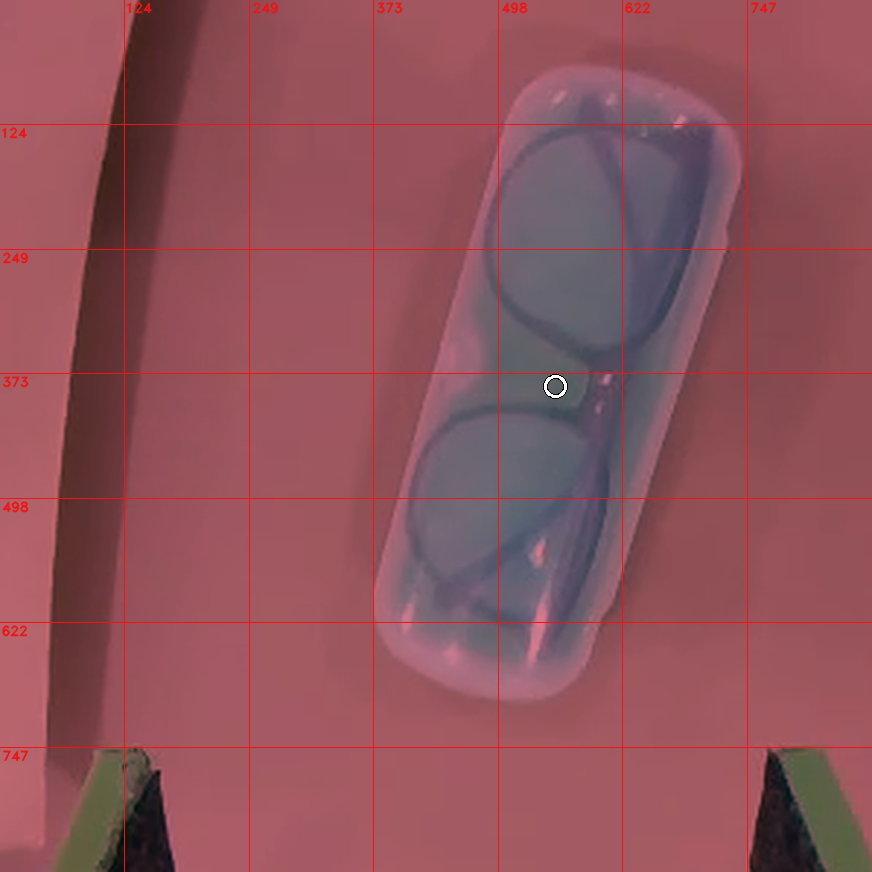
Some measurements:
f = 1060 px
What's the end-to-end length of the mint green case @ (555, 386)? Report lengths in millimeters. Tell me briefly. Probably 164 mm.
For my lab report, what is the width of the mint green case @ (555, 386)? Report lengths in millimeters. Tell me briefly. Roughly 60 mm.
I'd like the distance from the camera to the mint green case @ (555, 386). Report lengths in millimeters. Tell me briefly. Around 259 mm.
